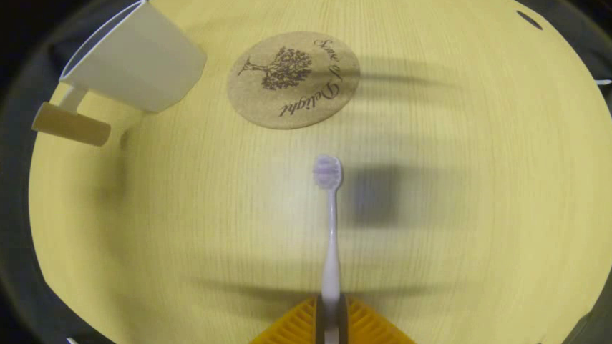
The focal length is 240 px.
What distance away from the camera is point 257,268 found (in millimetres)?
134

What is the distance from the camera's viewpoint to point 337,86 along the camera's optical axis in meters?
0.140

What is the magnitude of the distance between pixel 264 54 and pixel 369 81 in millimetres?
80

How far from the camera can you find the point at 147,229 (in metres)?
0.147

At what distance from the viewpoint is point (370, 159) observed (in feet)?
0.439

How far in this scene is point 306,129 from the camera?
0.142 meters

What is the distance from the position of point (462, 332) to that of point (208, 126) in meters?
0.268

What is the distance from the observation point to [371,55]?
144 mm

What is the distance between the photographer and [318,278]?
0.128m

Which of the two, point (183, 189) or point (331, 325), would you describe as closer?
point (331, 325)

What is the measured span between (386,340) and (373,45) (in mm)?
209

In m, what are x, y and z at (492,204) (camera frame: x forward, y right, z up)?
(0.118, 0.127, -0.020)

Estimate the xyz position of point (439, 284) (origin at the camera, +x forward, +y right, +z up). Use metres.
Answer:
(0.116, 0.089, -0.084)

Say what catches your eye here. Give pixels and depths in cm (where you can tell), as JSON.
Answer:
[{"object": "white cup", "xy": [132, 57]}, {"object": "cork coaster", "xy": [293, 79], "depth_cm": 14.3}, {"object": "toothbrush", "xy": [331, 281], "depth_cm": 12.1}, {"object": "wooden handle", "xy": [70, 124]}, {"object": "desktop", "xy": [479, 189], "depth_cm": 12.1}]

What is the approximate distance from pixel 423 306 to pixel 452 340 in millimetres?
61

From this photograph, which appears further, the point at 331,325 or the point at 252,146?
the point at 252,146

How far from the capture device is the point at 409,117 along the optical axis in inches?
5.28

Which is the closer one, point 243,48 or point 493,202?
point 493,202
